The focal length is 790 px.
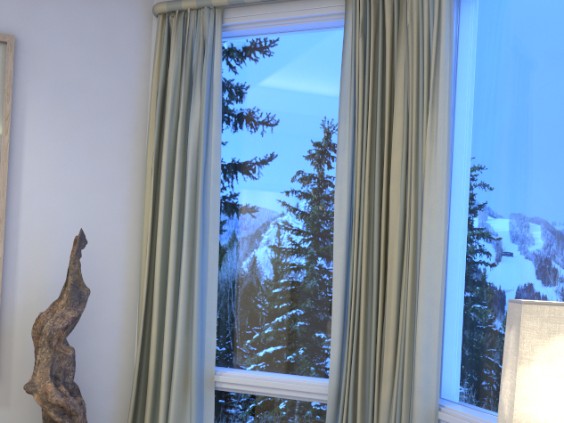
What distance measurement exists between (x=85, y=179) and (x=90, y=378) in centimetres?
87

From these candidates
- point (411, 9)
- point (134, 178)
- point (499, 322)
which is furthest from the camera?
point (134, 178)

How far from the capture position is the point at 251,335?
334 centimetres

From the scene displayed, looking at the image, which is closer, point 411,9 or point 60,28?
point 411,9

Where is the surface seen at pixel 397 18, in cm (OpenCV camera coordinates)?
(44, -73, 304)

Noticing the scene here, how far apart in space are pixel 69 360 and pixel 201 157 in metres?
1.00

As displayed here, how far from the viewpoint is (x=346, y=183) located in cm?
309

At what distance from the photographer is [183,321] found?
332 centimetres

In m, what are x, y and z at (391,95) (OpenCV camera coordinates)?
(0.42, -0.44, 3.06)

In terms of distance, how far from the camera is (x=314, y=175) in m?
3.29

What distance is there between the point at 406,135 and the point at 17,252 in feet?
5.64

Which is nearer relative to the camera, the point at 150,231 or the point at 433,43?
the point at 433,43

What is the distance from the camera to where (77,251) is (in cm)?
327

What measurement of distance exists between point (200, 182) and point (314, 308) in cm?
71

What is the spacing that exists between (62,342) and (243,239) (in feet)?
2.83

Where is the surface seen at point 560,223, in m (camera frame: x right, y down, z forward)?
(0.79, 0.03, 2.21)

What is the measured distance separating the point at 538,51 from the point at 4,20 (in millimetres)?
2241

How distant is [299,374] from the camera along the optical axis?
3226mm

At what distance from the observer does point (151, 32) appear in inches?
143

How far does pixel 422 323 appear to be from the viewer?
2662mm

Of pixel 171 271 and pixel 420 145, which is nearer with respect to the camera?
pixel 420 145

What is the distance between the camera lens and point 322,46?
333 centimetres

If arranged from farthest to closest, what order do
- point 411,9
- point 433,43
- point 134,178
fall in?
point 134,178
point 411,9
point 433,43
